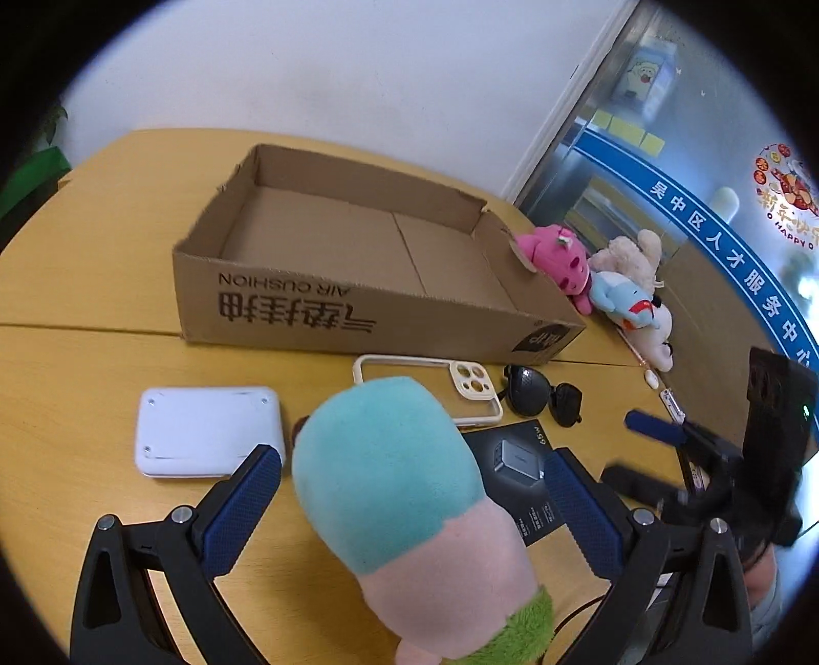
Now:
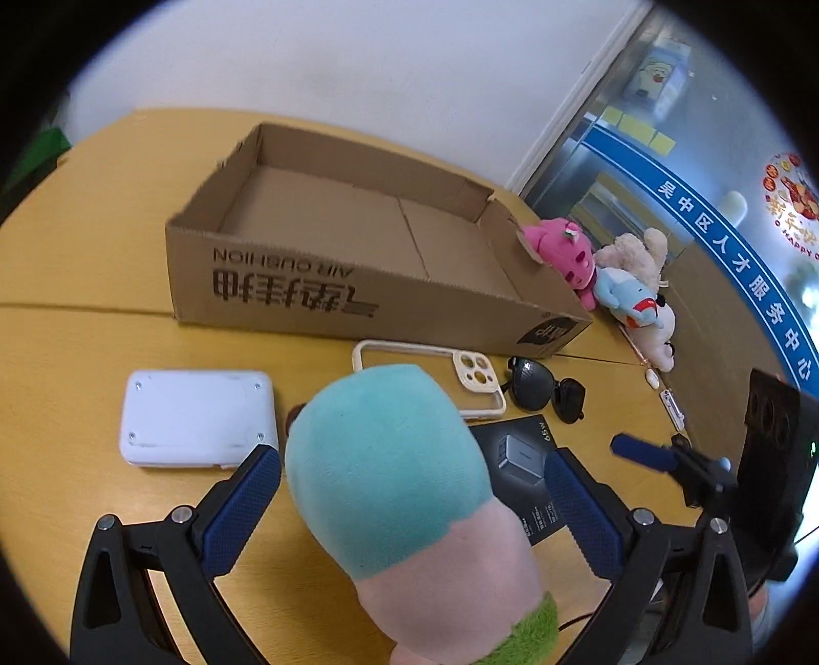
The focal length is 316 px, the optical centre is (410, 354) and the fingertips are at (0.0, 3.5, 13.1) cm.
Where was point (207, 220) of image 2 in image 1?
[210, 244]
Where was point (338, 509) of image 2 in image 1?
[341, 510]
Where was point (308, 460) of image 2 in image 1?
[312, 466]
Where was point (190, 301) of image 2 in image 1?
[197, 322]
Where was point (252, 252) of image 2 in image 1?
[254, 276]
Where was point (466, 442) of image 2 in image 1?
[459, 447]
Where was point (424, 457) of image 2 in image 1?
[419, 461]
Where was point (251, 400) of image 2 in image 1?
[258, 414]
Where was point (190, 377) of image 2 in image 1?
[200, 393]
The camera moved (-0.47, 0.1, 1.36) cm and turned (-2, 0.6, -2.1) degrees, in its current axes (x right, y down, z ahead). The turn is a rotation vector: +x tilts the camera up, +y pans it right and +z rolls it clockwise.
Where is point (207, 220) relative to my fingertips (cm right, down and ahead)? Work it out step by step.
Match in image 1: (210, 244)
Lens distortion: too large to triangulate
Depth: about 22.7 cm
Right of the camera: about -18.7 cm
Down from the camera: about -12.4 cm
Offset = (right, down, depth) - fingertips = (-18.7, -12.4, 22.7) - (0.0, 3.5, 13.1) = (-18.7, -15.9, 9.6) cm
Between the fingers? no
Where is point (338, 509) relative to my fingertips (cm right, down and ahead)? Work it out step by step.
Match in image 1: (341, 510)
Lens distortion: too large to triangulate
Depth: about 10.4 cm
Right of the camera: about -2.6 cm
Down from the camera: about 5.7 cm
Offset = (right, down, depth) - fingertips = (-2.6, 5.7, 10.4) - (0.0, 3.5, 13.1) = (-2.6, 2.2, -2.7) cm
Between the fingers? maybe
